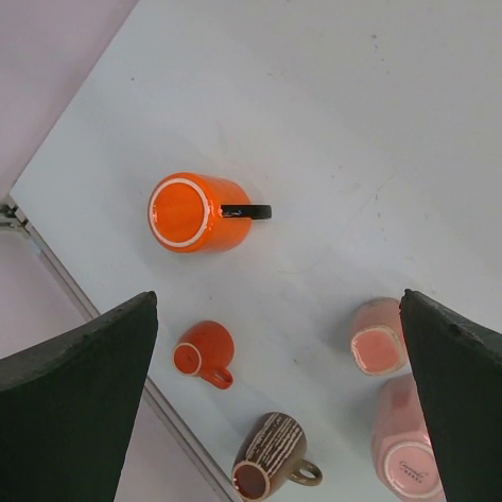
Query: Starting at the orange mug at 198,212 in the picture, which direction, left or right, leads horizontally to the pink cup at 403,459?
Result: right
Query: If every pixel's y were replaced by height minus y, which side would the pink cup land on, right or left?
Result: right
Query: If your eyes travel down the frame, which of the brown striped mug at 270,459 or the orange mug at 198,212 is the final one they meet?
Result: the brown striped mug
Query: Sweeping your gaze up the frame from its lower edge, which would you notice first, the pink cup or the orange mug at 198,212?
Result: the pink cup
